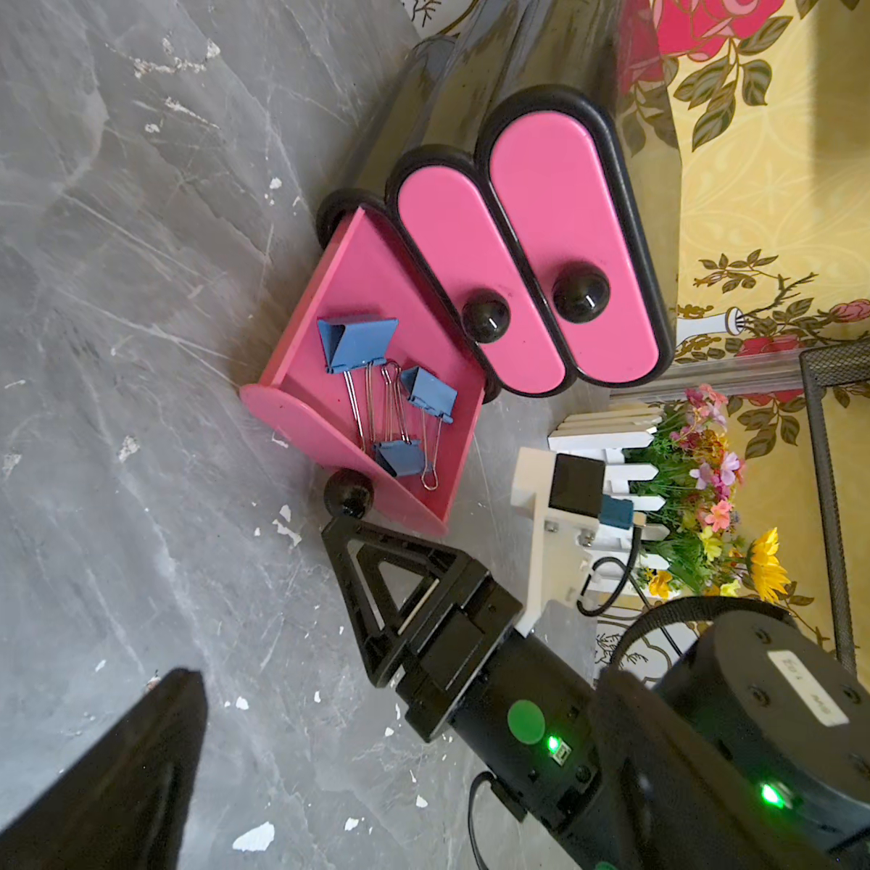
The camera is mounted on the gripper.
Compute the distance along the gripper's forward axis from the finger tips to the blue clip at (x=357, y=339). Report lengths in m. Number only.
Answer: 0.232
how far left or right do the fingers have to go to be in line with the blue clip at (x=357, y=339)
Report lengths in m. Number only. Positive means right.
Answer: -0.021
